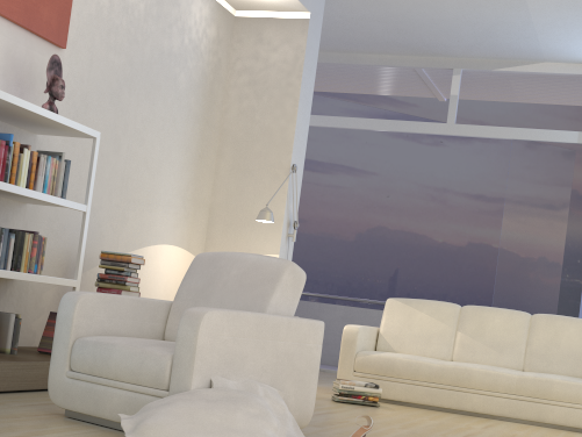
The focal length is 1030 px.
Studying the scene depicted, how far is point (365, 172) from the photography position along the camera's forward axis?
16.3 metres

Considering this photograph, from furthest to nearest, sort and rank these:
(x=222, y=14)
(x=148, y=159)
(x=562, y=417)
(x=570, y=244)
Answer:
1. (x=570, y=244)
2. (x=222, y=14)
3. (x=148, y=159)
4. (x=562, y=417)

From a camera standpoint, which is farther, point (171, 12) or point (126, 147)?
point (171, 12)

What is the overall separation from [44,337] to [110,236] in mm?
1488

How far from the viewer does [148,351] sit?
4.33 m

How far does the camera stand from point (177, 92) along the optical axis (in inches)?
331

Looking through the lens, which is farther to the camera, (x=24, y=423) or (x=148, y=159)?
(x=148, y=159)

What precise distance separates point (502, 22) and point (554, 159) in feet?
5.84

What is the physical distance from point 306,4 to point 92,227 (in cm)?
298

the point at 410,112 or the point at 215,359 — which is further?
the point at 410,112

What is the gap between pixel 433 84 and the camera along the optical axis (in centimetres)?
1224

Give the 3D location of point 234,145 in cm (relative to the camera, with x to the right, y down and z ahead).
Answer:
(-51, -64, 923)

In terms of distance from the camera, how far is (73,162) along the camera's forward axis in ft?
23.1

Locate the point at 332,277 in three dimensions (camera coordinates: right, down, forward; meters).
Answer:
(0.65, 0.92, 16.05)

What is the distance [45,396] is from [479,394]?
360cm

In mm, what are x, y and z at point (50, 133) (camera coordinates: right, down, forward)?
(-1493, -528, 6453)

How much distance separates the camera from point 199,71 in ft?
28.8

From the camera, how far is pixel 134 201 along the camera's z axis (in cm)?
789

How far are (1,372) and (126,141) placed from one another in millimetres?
2825

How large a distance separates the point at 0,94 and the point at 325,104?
35.9 ft

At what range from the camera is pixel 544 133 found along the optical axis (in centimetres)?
1092

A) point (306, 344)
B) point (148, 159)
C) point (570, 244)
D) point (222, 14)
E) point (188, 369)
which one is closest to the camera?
point (188, 369)

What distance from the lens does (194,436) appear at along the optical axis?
388cm
